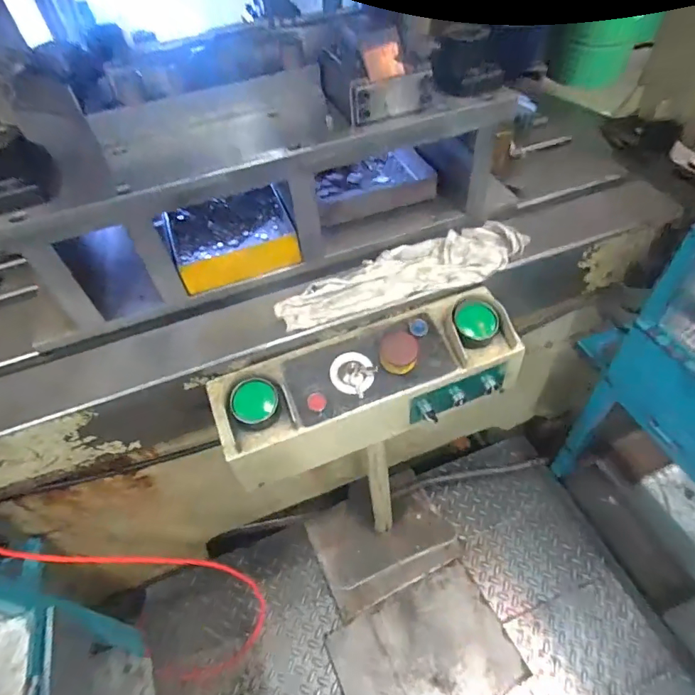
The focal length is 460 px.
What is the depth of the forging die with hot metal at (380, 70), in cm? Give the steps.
Endpoints: (320, 75), (432, 75)
Real size ≈ 17.0 cm
Size in pixels = 432 - 320 = 112 px
Distance = focal length * real size / size in pixels = 460 * 17.0 / 112 = 69.8 cm
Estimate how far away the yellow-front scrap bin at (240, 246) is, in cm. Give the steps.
Endpoints: (172, 257), (292, 222)
Real size ≈ 23.1 cm
Size in pixels = sqrt((292 - 172)^2 + (257 - 222)^2) = 125 px
Distance = focal length * real size / size in pixels = 460 * 23.1 / 125 = 85.0 cm
